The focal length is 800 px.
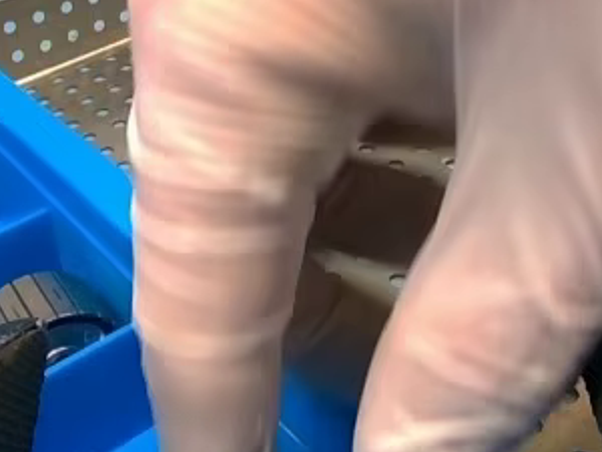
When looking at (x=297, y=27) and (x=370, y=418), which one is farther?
(x=370, y=418)

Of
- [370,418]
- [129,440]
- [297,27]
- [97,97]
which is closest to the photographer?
[297,27]

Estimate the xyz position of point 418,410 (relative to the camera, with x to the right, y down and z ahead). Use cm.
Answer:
(1.3, 2.1, 8.9)

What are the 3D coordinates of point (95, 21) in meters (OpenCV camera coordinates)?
(-0.100, -0.099, 0.377)

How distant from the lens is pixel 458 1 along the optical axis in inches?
2.83

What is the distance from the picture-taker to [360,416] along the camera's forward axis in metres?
0.097

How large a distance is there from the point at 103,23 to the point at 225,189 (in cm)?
32.4

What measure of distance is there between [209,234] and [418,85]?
27mm

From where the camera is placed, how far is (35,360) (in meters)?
0.099

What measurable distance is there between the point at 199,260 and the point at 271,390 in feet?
0.076

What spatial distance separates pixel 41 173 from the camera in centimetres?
20.8

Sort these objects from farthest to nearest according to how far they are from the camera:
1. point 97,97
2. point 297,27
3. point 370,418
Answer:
point 97,97 → point 370,418 → point 297,27

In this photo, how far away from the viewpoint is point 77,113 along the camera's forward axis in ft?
1.098

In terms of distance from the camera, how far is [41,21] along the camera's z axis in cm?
36.0

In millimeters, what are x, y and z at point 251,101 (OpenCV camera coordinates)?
(-5, -12, 78)

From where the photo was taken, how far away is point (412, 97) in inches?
3.33

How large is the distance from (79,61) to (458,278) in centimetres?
32.8

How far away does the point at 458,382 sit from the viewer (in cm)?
8.6

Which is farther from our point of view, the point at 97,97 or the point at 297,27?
the point at 97,97

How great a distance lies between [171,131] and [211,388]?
0.108ft

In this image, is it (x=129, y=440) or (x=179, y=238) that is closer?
(x=179, y=238)

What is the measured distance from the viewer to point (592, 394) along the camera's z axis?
4.04 inches

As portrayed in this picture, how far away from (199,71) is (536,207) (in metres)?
0.035
